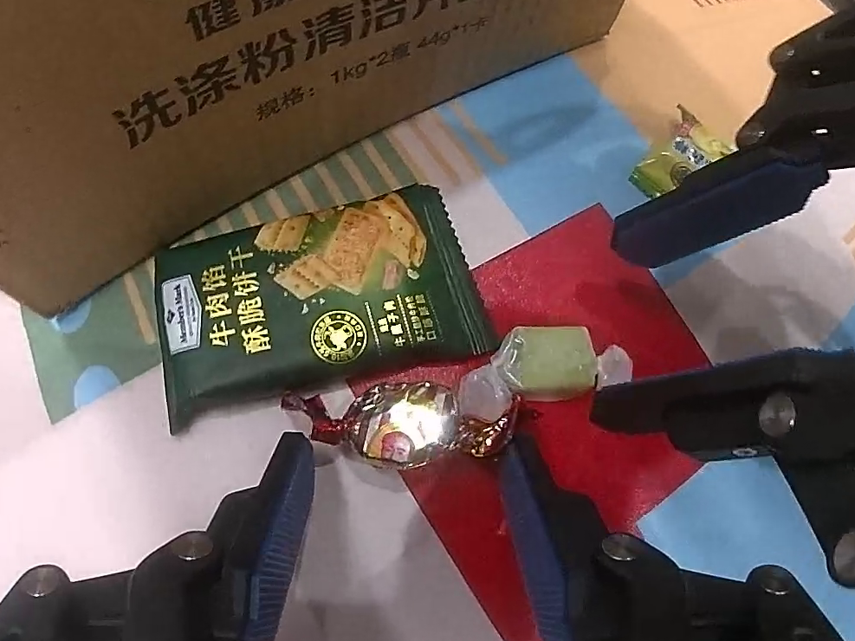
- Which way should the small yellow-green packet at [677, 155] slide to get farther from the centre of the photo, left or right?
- Right.
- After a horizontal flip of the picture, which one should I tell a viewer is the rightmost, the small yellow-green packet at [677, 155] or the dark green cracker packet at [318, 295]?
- The dark green cracker packet.
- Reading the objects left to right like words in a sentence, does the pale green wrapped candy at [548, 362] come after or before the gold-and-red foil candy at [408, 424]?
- After.
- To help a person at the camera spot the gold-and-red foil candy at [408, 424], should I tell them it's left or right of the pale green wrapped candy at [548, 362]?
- Left.
